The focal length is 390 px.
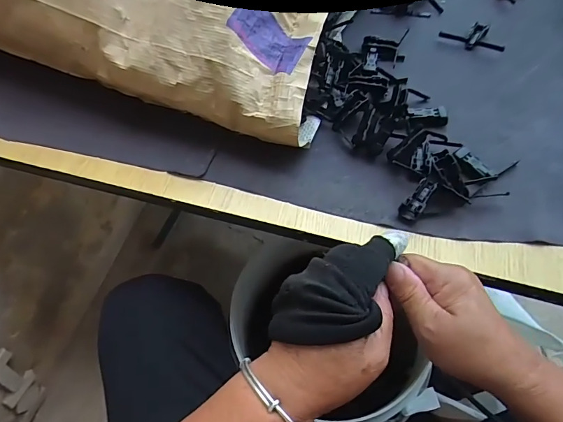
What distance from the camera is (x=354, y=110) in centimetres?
44.6

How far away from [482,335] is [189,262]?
2.490ft

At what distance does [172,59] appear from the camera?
1.349 ft

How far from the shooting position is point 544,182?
16.01 inches

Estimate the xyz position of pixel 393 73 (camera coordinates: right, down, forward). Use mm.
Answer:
(144, -178, 503)

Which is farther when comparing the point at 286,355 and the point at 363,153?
the point at 363,153

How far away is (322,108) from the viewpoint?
476 millimetres

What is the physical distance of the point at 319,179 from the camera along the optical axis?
424mm

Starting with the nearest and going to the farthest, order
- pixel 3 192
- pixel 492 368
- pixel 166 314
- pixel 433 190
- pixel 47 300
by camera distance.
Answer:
pixel 492 368, pixel 433 190, pixel 166 314, pixel 3 192, pixel 47 300

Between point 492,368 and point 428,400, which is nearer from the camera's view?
point 492,368

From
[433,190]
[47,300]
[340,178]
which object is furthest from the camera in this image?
[47,300]

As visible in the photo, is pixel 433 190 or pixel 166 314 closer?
pixel 433 190

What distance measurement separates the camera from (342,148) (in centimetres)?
44.9

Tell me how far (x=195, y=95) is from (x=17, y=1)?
0.229 m

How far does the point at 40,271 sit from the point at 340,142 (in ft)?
2.009

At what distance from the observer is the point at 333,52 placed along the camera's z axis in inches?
18.97

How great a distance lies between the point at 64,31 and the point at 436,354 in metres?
0.480

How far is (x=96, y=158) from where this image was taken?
1.500ft

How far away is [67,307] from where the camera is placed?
0.827 m

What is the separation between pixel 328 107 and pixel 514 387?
0.340 meters

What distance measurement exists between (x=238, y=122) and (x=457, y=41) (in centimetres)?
33.8

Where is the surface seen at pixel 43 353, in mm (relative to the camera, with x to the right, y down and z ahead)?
(-475, 286, 789)

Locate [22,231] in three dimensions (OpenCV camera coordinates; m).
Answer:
(-0.440, 0.035, 0.671)
